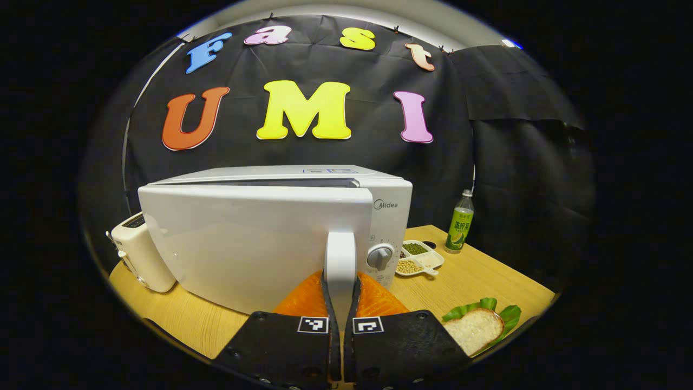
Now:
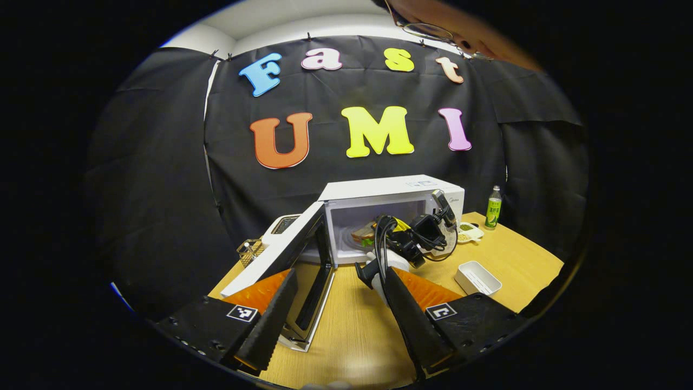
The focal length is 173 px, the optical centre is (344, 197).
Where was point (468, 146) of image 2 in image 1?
[428, 138]
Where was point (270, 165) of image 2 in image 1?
[172, 146]
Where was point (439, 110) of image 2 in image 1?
[395, 93]
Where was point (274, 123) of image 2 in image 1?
[189, 99]
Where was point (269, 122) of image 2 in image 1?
[185, 98]
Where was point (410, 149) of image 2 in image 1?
[345, 134]
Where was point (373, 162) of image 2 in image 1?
[291, 148]
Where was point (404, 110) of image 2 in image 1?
[346, 88]
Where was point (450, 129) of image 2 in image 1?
[406, 115]
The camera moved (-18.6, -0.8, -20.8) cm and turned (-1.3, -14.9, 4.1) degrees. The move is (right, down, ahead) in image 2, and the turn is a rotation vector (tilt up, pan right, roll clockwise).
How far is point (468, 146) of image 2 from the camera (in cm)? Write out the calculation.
In image 1: (428, 138)
Lens distortion: too large to triangulate
Depth by eye: about 73.9 cm
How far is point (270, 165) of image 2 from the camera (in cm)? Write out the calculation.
In image 1: (172, 146)
Lens distortion: too large to triangulate
Depth by eye: about 71.3 cm
